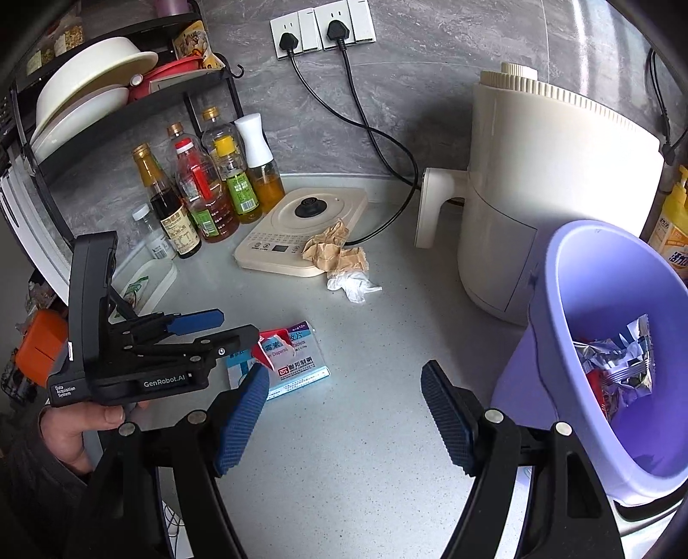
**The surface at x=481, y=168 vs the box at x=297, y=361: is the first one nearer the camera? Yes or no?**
yes

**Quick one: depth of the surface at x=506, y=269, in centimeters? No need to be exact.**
Maybe 22 cm.

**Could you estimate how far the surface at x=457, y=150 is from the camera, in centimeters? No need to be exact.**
Estimated at 35 cm.

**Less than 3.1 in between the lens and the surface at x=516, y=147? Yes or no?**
no

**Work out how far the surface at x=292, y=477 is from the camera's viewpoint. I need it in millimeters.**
Around 199 mm.

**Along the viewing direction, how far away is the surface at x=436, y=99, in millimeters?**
300 mm from the camera.

